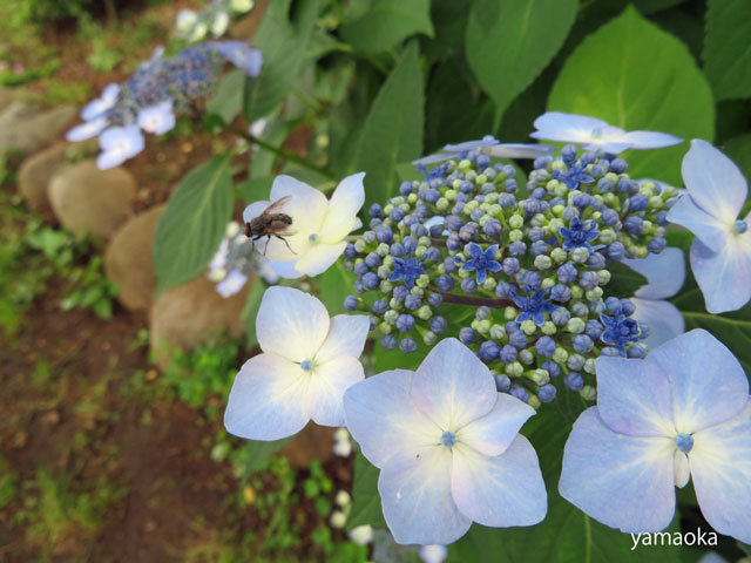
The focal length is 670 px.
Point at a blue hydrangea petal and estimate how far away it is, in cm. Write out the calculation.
Position in the image: (618, 476)
Edges: (568, 436), (671, 517)
Span in the image = √((671 − 568)² + (517 − 436)²) = 131 px
Real span ≈ 2.8 cm
Depth = focal length × real span / span in the image = 670 × 2.8 / 131 = 14.3 cm
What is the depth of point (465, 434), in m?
0.15
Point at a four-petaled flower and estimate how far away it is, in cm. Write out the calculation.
Position in the image: (447, 448)
Edges: (381, 373), (511, 523)
Span in the image = √((511 − 381)² + (523 − 373)²) = 198 px
Real span ≈ 4.4 cm
Depth = focal length × real span / span in the image = 670 × 4.4 / 198 = 14.9 cm
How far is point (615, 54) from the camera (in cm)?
25.6
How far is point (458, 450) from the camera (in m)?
0.15
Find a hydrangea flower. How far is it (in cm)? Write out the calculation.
Position in the image: (664, 440)
Edges: (594, 517), (737, 360)
Span in the image = √((737 − 594)² + (517 − 360)²) = 212 px
Real span ≈ 4.5 cm
Depth = focal length × real span / span in the image = 670 × 4.5 / 212 = 14.2 cm
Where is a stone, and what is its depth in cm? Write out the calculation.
Position in the image: (134, 259)
Edges: (129, 309), (139, 214)
Span in the image = √((139 − 129)² + (309 − 214)²) = 96 px
Real span ≈ 11.0 cm
Depth = focal length × real span / span in the image = 670 × 11.0 / 96 = 76.8 cm
